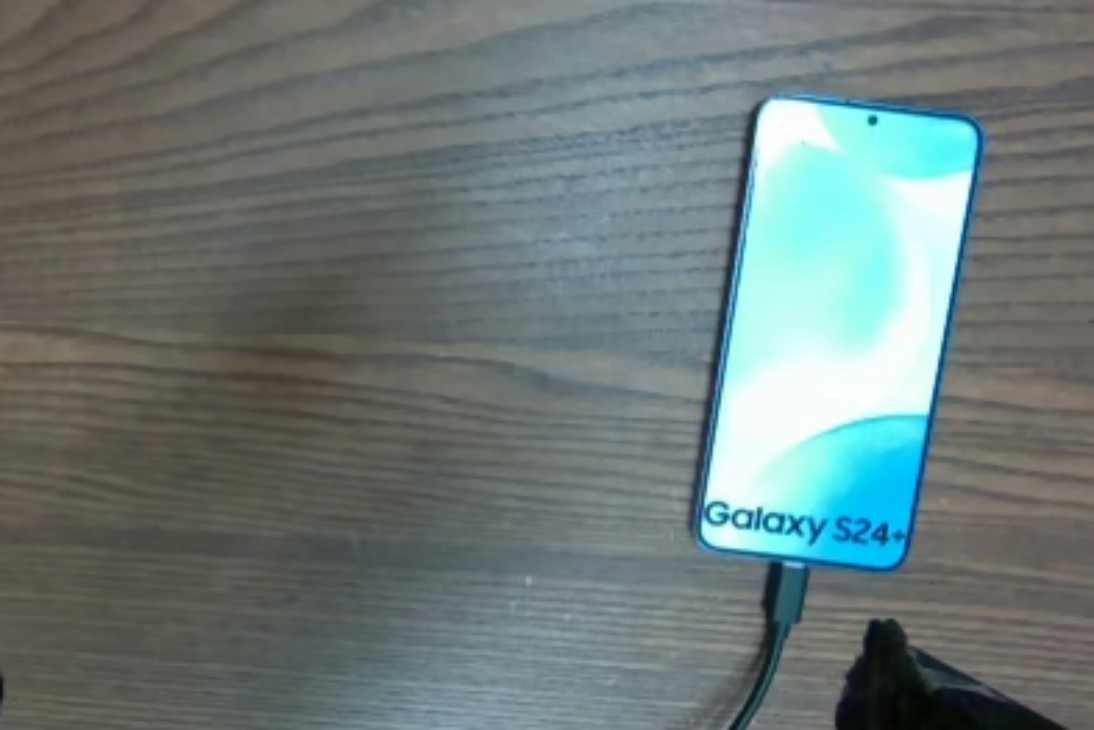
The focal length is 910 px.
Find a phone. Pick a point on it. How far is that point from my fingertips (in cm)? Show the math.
Where the fingertips would meet: pixel (419, 684), depth ~ 9.5 cm
Phone: pixel (861, 168), depth ~ 30.2 cm
Ahead = object depth - fingertip depth = 30.2 - 9.5 = 20.7 cm
Right of the fingertips ~ 14.6 cm
Down from the fingertips ~ -9.9 cm
Distance = sqrt(ahead**2 + right**2 + down**2) = sqrt(20.7**2 + 14.6**2 + (-9.9)**2) = 27.2 cm
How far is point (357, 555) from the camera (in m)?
0.330
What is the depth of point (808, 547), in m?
0.316
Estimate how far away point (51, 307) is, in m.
0.322
